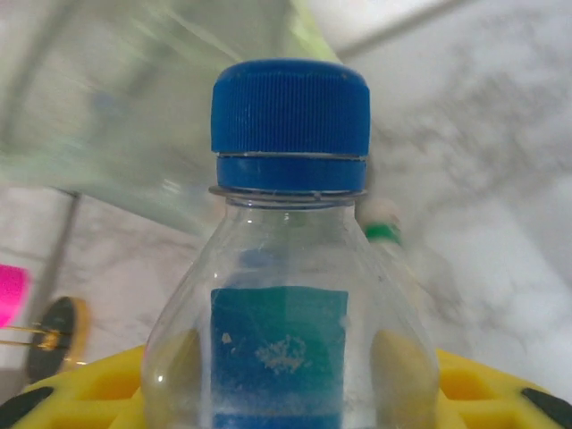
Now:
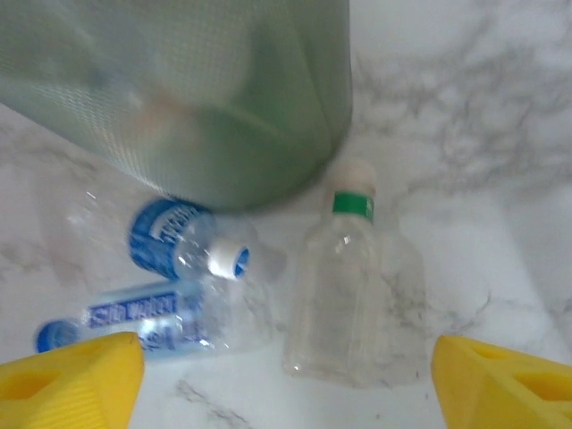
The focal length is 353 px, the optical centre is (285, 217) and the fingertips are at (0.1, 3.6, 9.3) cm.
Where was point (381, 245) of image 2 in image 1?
[412, 260]
